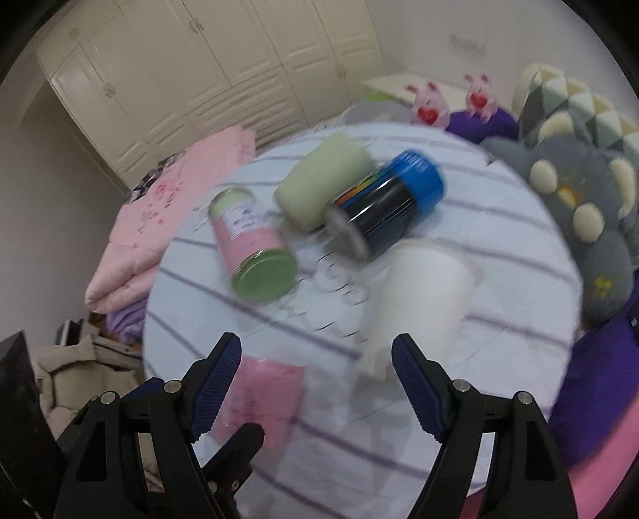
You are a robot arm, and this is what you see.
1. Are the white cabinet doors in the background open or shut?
Shut
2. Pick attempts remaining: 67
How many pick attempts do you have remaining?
I have 67 pick attempts remaining.
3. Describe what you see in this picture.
Your black two-fingered gripper is over a round, striped-cloth table with assorted cylindrical items and a pink packet, with plush toys to the right, pink bedding to the left and white cabinets behind.
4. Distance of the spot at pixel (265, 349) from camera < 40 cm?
yep
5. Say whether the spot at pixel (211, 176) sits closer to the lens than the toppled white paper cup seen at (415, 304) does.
nope
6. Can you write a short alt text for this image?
A robot gripper reaches toward a round table holding a white cup, a pink packet and several cylindrical containers in a bedroom-like room.
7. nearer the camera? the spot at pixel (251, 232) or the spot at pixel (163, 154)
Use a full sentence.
Comparing the spot at pixel (251, 232) with the spot at pixel (163, 154), the nearer to the camera is the spot at pixel (251, 232).
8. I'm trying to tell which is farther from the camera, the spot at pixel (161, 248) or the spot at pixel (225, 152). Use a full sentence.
Comparing how far the spot at pixel (161, 248) and the spot at pixel (225, 152) are from the camera, the farther is the spot at pixel (225, 152).
